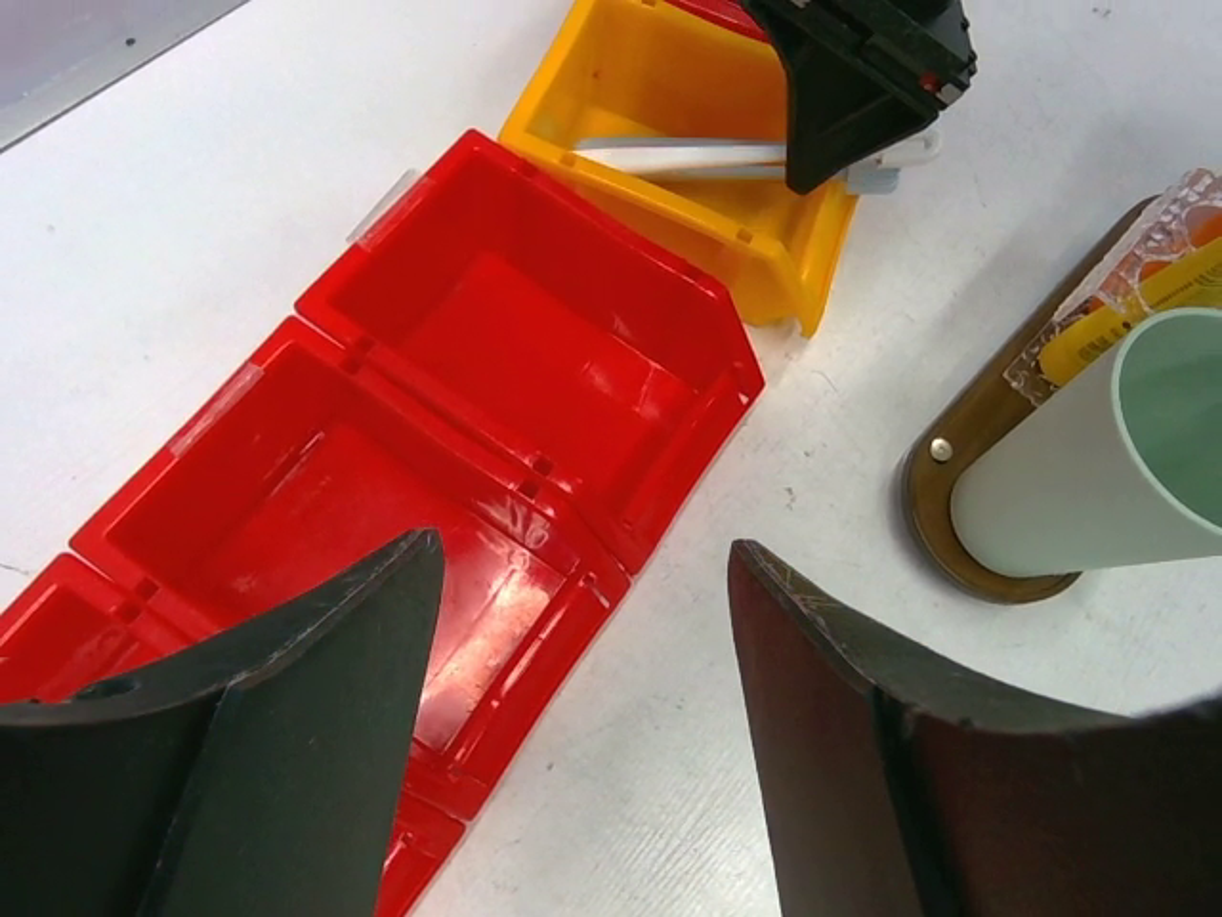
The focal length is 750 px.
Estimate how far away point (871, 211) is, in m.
0.452
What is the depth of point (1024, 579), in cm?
35.9
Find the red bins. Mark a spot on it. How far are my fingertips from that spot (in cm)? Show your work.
Where the fingertips would meet: at (581, 553), depth ≈ 14.9 cm
Red bins: at (516, 383), depth ≈ 38.9 cm
Forward = object depth - fingertip depth = 38.9 - 14.9 = 24.0 cm
Right of the fingertips ≈ -4.2 cm
Down from the fingertips ≈ -6.0 cm
Total distance = √(forward² + right² + down²) = √(24.0² + (-4.2)² + (-6.0)²) = 25.1 cm
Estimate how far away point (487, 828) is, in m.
0.328
